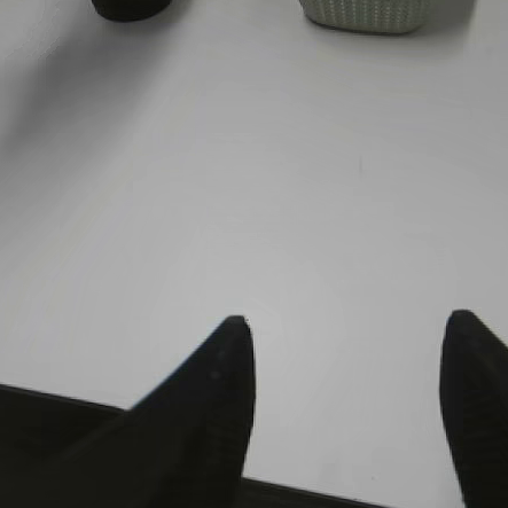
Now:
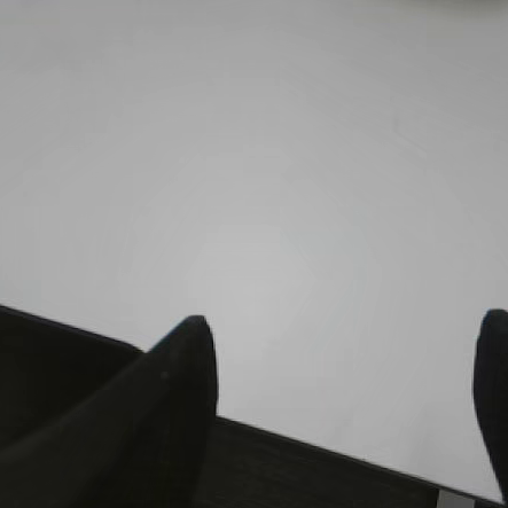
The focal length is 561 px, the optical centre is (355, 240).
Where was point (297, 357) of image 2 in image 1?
[281, 404]
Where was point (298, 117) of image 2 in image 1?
[266, 172]
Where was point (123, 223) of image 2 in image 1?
[104, 290]
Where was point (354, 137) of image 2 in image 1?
[320, 186]
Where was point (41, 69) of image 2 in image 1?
[17, 150]
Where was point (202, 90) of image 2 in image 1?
[172, 155]
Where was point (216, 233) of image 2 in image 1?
[194, 291]
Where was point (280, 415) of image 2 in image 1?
[269, 464]
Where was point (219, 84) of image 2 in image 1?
[188, 148]
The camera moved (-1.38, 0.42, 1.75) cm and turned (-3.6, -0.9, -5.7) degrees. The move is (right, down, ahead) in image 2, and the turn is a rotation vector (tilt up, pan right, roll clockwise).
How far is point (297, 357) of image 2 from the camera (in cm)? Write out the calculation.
In image 1: (281, 404)
Lens distortion: small
Corrected for the turn = (281, 404) rotated by (3.6, 0.9, 5.7) degrees = (277, 359)
Parallax in x = 277 - 297 = -20 px
Pixels from centre = 277 - 355 = -78 px
Depth = (focal length * move right - pixels from centre * move ahead) / parallax = (561 * (-1.38) - (-78) * 1.75) / (-20) = (-774.18 - (-136.5)) / (-20) = -637.68 / (-20) = 31.9 cm
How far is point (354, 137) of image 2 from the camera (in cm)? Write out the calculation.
In image 1: (320, 186)
Lens distortion: small
Corrected for the turn = (320, 186) rotated by (3.6, 0.9, 5.7) degrees = (336, 147)
Parallax in x = 336 - 354 = -18 px
Pixels from centre = 336 - 355 = -19 px
Depth = (focal length * move right - pixels from centre * move ahead) / parallax = (561 * (-1.38) - (-19) * 1.75) / (-18) = (-774.18 - (-33.25)) / (-18) = -740.93 / (-18) = 41.2 cm
